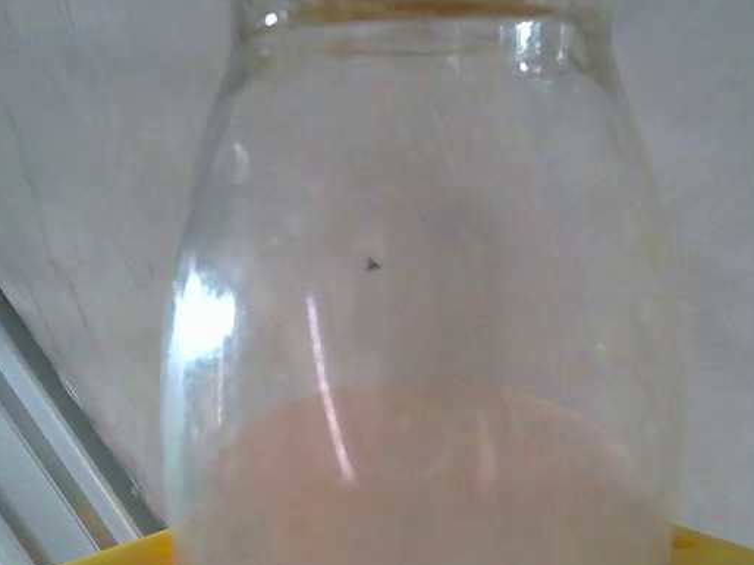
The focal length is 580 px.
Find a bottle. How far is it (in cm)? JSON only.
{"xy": [495, 282], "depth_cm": 18.2}
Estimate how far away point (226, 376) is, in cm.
19.6
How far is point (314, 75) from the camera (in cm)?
18.2
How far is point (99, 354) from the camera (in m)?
0.206
